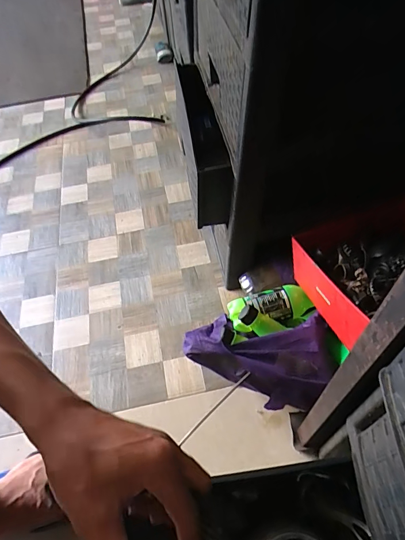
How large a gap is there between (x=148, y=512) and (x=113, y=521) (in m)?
0.06

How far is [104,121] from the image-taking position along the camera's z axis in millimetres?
1031

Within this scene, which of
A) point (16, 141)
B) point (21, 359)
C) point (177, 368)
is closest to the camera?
point (21, 359)

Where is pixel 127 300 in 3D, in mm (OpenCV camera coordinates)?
(-151, 61, 730)

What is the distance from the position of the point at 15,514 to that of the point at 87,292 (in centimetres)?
39.0

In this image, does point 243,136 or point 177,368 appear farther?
point 177,368

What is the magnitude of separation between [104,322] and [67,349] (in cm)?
8.1

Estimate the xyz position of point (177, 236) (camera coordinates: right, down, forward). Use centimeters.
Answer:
(-5.7, -7.5, 82.7)

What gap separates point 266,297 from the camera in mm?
582

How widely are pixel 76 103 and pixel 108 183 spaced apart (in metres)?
0.40

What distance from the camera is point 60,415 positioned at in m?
0.27

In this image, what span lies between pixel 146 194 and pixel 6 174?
0.39m

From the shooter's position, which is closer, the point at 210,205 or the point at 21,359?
the point at 21,359

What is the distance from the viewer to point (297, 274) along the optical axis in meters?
0.59

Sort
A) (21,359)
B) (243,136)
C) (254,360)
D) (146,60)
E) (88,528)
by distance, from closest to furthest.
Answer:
(88,528) < (21,359) < (243,136) < (254,360) < (146,60)

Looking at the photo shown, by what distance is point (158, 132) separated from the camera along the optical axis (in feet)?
3.44

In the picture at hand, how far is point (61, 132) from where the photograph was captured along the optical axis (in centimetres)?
104.7

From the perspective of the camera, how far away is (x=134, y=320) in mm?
700

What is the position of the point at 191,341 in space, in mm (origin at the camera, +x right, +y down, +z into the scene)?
(-16, 100, 512)

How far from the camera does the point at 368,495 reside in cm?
33.0

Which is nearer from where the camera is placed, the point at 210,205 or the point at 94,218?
the point at 210,205

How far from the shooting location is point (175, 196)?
0.90 m

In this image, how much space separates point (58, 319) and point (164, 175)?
44.7cm
